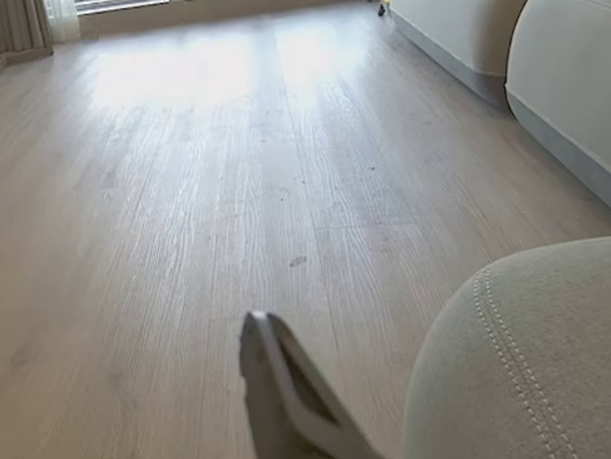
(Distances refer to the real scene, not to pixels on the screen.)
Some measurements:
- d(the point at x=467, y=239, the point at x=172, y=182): 0.62 metres
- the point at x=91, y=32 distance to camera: 3.20 metres
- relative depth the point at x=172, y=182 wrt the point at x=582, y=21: 0.26 metres
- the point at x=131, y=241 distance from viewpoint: 1.24 metres
